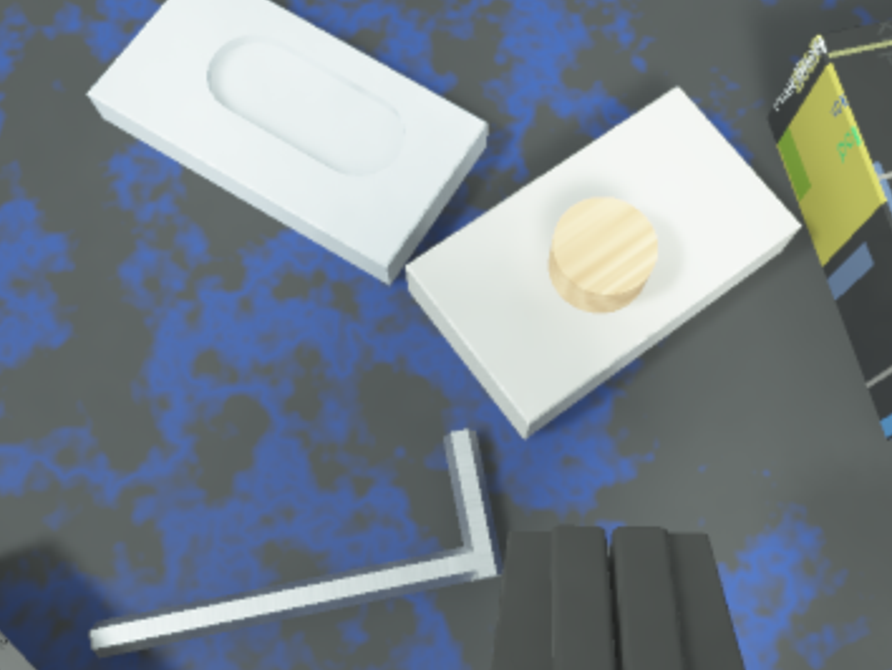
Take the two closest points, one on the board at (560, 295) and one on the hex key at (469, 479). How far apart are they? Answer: 0.8 cm
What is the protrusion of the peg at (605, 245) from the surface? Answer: 1.1 cm
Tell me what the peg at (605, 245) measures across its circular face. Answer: 2.1 cm
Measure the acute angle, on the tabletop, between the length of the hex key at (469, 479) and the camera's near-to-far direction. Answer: 82°
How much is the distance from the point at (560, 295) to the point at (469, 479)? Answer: 4.3 cm
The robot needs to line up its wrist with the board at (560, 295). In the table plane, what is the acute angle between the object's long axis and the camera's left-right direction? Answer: 36°
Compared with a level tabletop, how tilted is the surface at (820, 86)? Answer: 89°
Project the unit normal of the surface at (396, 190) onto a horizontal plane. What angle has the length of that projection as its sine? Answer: 0°
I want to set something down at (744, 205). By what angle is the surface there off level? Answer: 0°
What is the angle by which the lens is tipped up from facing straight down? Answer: 19°
